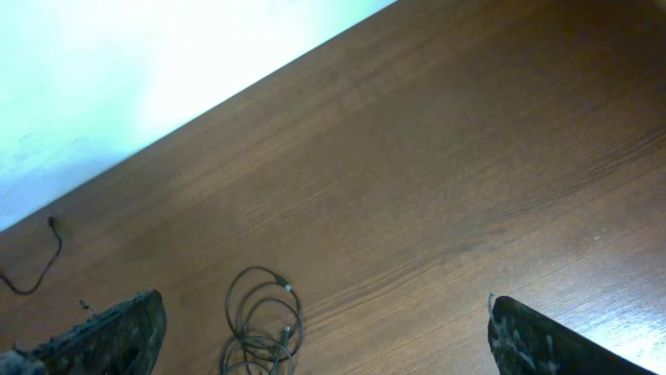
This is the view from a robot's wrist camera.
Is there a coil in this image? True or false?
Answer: true
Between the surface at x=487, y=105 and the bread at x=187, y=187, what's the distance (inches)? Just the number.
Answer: not in the image
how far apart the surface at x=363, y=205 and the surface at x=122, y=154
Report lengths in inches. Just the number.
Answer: 17.7
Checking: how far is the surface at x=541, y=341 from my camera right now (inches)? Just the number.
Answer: 2.8
